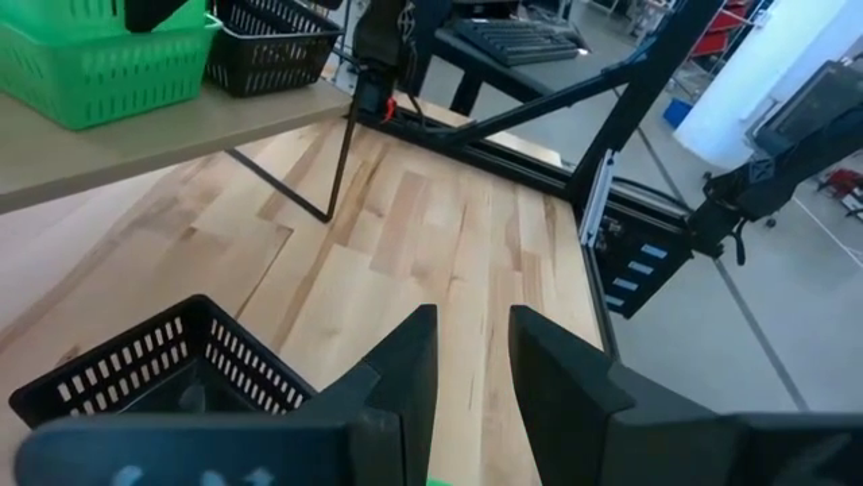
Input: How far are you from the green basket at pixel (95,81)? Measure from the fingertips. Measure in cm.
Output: Approximately 25.8 centimeters.
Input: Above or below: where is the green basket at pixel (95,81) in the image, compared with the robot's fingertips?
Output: The green basket at pixel (95,81) appears above the robot's fingertips in the image.
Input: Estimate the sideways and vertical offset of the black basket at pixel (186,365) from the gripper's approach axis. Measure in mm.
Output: To center the black basket at pixel (186,365) on the tool axis, the gripper moves 194 millimeters left and 135 millimeters down.
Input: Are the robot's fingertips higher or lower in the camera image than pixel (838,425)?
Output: In the camera image, the robot's fingertips appear higher than pixel (838,425).
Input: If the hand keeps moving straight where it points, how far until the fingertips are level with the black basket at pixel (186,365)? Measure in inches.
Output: The black basket at pixel (186,365) is 6.8 inches ahead.
